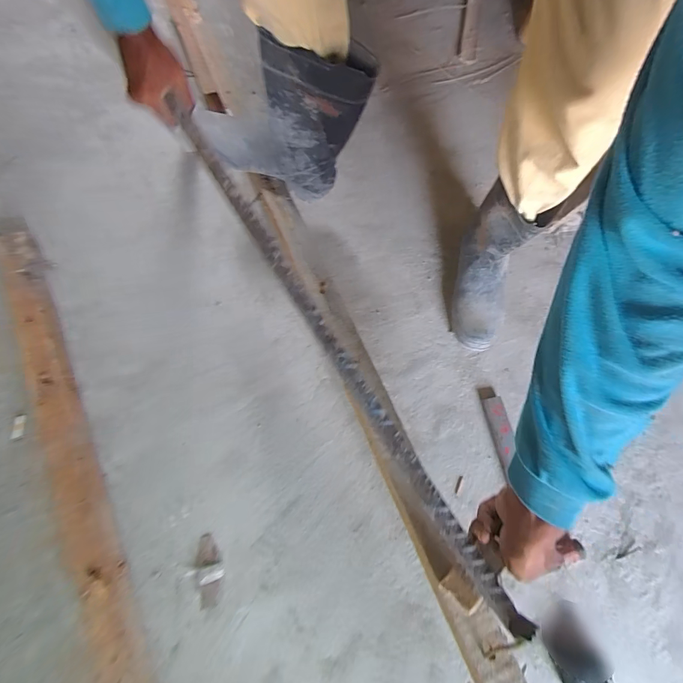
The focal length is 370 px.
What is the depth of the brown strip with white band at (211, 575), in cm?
58.3
